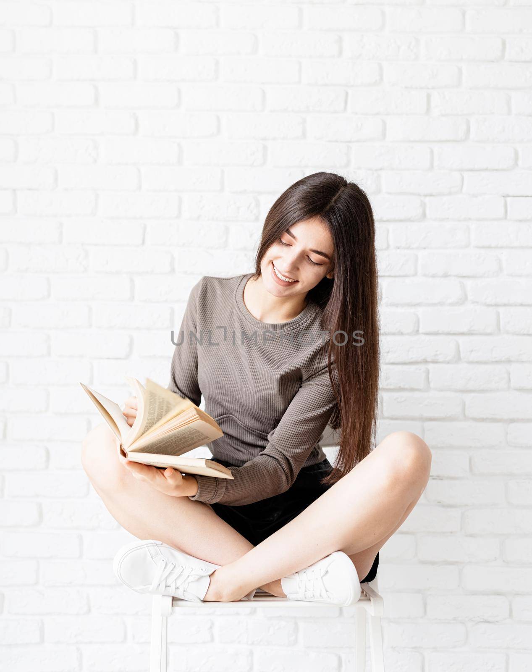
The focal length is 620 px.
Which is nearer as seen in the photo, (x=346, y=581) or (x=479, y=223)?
(x=346, y=581)

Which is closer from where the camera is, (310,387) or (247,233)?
(310,387)

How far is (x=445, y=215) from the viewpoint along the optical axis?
1846 mm

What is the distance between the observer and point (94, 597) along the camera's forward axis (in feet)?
6.03

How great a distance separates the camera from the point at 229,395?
1.51m

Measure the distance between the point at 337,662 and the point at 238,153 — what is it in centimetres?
154

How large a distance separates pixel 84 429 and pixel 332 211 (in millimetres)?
991

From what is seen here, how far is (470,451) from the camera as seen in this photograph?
184cm

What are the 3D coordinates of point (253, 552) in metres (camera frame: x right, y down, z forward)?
(-0.02, 0.42, 1.21)

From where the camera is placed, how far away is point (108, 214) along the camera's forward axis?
183cm

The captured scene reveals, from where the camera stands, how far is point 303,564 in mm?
1190

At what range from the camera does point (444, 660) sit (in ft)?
6.13

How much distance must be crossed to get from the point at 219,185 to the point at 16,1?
807 mm

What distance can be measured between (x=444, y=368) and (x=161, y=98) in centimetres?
116

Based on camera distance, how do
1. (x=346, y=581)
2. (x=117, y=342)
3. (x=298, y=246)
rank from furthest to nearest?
(x=117, y=342)
(x=298, y=246)
(x=346, y=581)

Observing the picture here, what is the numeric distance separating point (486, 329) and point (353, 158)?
25.3 inches

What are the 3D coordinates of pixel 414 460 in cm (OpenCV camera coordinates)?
(28, 23, 116)

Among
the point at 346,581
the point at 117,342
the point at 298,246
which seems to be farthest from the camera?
the point at 117,342

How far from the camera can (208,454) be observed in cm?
180

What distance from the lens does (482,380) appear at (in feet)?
6.07

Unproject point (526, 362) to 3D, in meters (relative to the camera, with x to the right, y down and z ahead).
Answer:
(0.78, 0.08, 1.86)

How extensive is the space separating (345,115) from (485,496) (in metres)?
1.21

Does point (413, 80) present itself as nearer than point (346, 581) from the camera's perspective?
No
